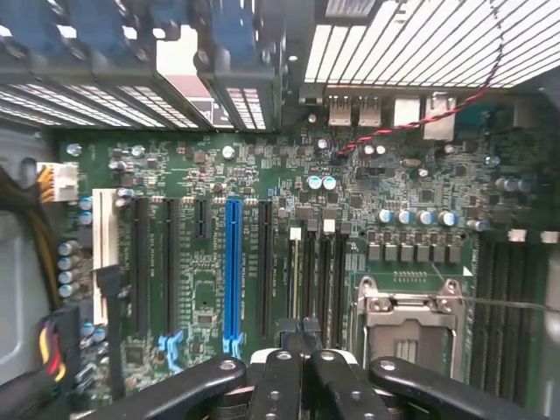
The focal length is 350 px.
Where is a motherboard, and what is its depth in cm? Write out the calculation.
Position in the image: (236, 234)
Endpoints: (60, 268), (552, 243)
Span in pixels = sqrt((552 - 60)**2 + (268 - 243)**2) = 493 px
True span ~ 30.8 cm
Distance from the camera = focal length * true span / span in pixels = 350 * 30.8 / 493 = 21.9 cm
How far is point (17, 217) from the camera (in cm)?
19.3
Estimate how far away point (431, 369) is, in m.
0.228
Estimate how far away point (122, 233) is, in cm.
22.6
